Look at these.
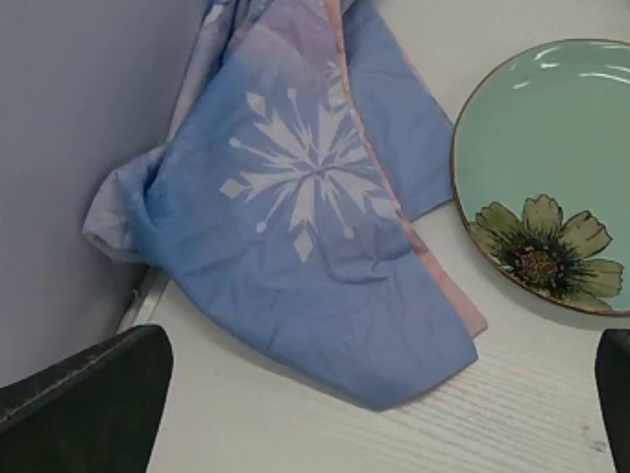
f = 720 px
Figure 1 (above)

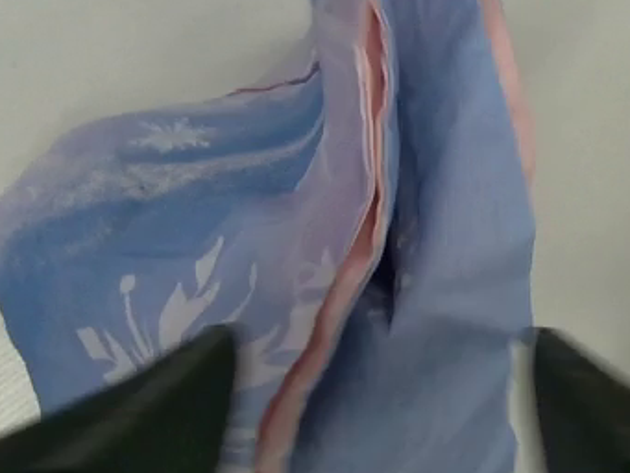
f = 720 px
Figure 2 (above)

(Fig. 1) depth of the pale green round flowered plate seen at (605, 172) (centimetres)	46
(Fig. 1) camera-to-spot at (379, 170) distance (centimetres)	47
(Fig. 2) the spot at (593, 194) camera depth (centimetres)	51
